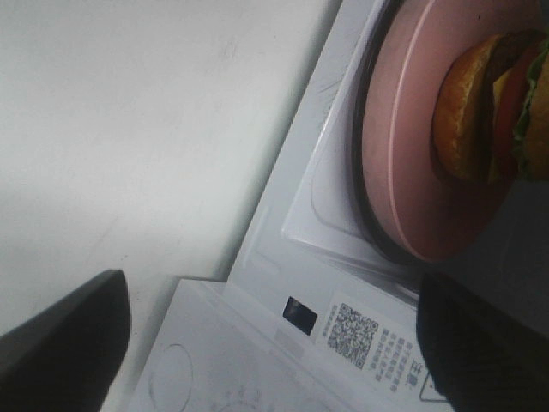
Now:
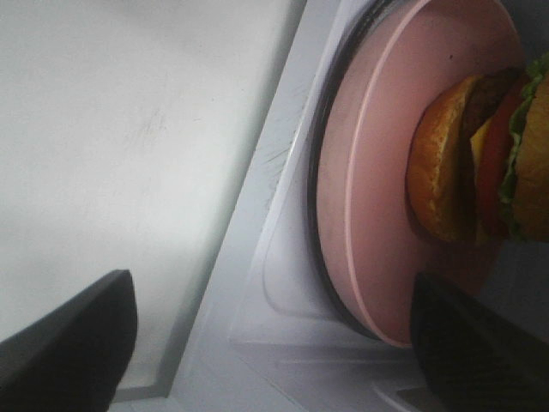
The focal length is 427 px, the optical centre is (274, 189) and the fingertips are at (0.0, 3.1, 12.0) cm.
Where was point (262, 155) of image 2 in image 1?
[317, 86]
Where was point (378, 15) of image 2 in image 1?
out of view
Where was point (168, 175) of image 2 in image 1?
[235, 98]
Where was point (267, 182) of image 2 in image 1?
[320, 108]
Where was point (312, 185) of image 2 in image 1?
[359, 112]
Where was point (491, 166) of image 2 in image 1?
[509, 108]
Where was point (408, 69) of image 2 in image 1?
[443, 23]
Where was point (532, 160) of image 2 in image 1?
[544, 102]
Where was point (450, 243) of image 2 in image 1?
[465, 183]
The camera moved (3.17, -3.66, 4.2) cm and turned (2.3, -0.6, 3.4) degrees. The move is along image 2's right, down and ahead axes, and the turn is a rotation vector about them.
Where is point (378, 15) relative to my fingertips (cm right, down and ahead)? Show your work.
Same point in image 1: out of view, so can't triangulate
Depth ~ 23.1 cm
Right of the camera = (x - centre x) * depth / focal length = (378 - 274) * 23.1 / 427 = 5.6 cm
Down from the camera = (y - centre y) * depth / focal length = (15 - 189) * 23.1 / 427 = -9.4 cm
From the fingertips = (right, down, depth) - fingertips = (5.6, -9.4, 23.1) - (0.0, 3.1, 12.0) = (5.6, -12.5, 11.1) cm
Would the fingertips close on that exact spot? no
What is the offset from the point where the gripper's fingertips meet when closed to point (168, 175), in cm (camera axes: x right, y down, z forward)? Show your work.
Same point in image 1: (235, 98)
Lens distortion: small
Corrected for the turn = (235, 98) rotated by (-2.3, 0.6, -3.4) degrees = (235, 118)
Shift in x = 235 - 168 = 67 px
Pixels from centre = 235 - 274 = -39 px
Depth = (focal length * move right - pixels from centre * move ahead) / shift = (427 * 3.17 - (-39) * 4.2) / 67 = (1353.59 - (-163.8)) / 67 = 1517.39 / 67 = 22.6 cm
Right of the camera = (x - centre x) * depth / focal length = (168 - 274) * 22.6 / 427 = -5.6 cm
Down from the camera = (y - centre y) * depth / focal length = (175 - 189) * 22.6 / 427 = -0.7 cm
From the fingertips = (right, down, depth) - fingertips = (-5.6, -0.7, 22.6) - (0.0, 3.1, 12.0) = (-5.6, -3.8, 10.6) cm
Would the fingertips close on that exact spot? no
